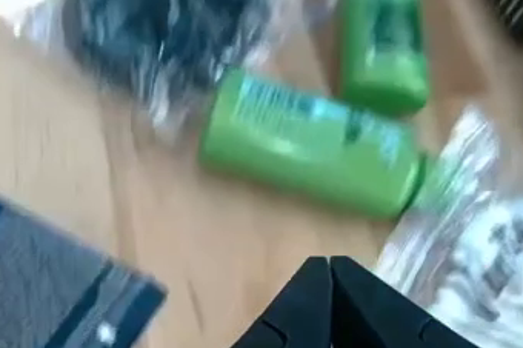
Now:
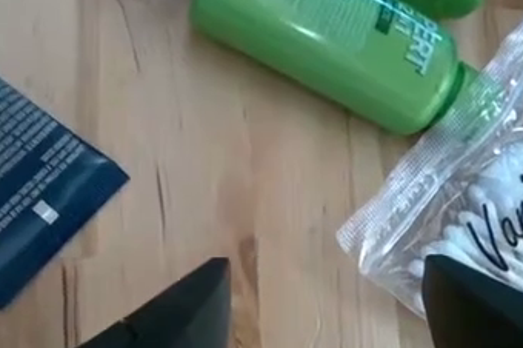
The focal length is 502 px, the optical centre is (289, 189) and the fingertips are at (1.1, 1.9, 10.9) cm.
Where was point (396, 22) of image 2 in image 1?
[362, 133]
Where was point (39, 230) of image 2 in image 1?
out of view
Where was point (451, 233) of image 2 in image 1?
[442, 295]
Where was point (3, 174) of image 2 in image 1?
[71, 308]
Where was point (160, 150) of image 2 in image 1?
[189, 265]
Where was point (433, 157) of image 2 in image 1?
[414, 234]
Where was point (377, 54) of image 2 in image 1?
[352, 160]
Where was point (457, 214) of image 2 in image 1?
[445, 277]
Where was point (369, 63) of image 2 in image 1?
[347, 169]
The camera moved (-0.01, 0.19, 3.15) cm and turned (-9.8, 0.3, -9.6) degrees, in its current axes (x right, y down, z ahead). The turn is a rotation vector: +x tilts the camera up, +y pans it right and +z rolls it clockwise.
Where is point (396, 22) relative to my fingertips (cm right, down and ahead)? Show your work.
Match in image 1: (362, 133)
Lens distortion: small
Corrected for the turn = (362, 133) rotated by (9.8, -0.3, 9.6) degrees = (378, 57)
Parallax in y = 57 - 22 = 35 px
Pixels from centre = 57 - 189 = -132 px
Depth = (focal length * move down - pixels from centre * move ahead) / parallax = (502 * 0.19 - (-132) * 3.15) / 35 = (95.38 - (-415.8)) / 35 = 511.18 / 35 = 14.6 cm
Right of the camera = (x - centre x) * depth / focal length = (396 - 289) * 14.6 / 502 = 3.1 cm
Down from the camera = (y - centre y) * depth / focal length = (22 - 189) * 14.6 / 502 = -4.9 cm
Offset = (right, down, depth) - fingertips = (3.1, -4.9, 14.6) - (1.1, 1.9, 10.9) = (2.0, -6.8, 3.7) cm
Between the fingers? no
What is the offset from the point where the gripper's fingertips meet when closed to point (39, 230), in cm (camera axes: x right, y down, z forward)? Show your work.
Match in image 1: out of view, so can't triangulate
Depth ≈ 12.5 cm
Right of the camera = (x - centre x) * depth / focal length = (39 - 289) * 12.5 / 502 = -6.2 cm
Down from the camera = (y - centre y) * depth / focal length = (230 - 189) * 12.5 / 502 = 1.0 cm
Offset = (right, down, depth) - fingertips = (-6.2, 1.0, 12.5) - (1.1, 1.9, 10.9) = (-7.3, -0.9, 1.6) cm
Between the fingers? no
